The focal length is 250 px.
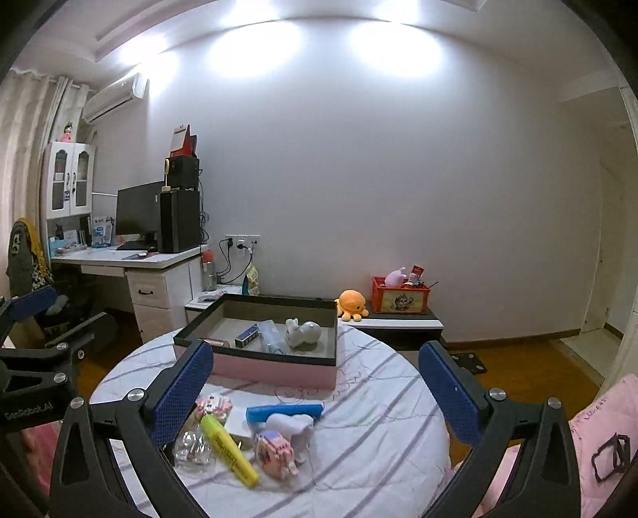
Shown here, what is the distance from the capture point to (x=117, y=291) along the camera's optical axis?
1.785 meters

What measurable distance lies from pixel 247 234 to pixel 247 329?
110.2cm

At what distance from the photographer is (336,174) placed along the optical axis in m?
1.387

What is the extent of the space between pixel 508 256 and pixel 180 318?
2.243 meters

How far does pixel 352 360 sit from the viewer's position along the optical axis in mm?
424

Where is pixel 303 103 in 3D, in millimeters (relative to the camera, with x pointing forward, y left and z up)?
(1280, 64, 1069)

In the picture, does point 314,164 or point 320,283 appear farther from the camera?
point 320,283

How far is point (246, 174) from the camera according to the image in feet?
4.672

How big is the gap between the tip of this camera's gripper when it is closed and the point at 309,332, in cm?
33.5

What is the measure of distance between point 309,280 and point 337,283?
0.591 ft

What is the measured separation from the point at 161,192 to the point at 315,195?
0.923 m

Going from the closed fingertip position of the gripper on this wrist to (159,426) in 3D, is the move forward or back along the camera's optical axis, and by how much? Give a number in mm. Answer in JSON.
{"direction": "back", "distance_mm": 74}

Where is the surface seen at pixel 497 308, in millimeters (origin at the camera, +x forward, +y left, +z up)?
(1513, -1425, -269)

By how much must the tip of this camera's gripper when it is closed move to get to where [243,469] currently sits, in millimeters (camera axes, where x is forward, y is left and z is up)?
(57, 74, -165)

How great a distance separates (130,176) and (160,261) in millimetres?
1121

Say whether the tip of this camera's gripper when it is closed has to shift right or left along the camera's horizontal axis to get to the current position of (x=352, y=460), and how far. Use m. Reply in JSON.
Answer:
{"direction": "right", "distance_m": 0.043}

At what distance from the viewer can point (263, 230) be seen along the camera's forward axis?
1507mm

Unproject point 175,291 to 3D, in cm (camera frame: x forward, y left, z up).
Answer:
(118.0, 74.6, -9.4)

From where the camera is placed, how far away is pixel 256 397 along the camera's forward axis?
325 millimetres

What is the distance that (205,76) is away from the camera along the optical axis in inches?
49.12

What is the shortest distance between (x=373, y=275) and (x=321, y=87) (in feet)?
4.206

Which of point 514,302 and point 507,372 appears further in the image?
point 514,302

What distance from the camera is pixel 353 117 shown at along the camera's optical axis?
1.285m

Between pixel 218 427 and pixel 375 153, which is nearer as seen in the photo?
pixel 218 427

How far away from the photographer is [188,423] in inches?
9.11

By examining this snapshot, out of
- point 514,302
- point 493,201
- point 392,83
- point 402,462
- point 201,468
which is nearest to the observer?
point 201,468

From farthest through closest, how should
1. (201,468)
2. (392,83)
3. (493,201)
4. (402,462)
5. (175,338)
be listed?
(493,201)
(392,83)
(175,338)
(402,462)
(201,468)
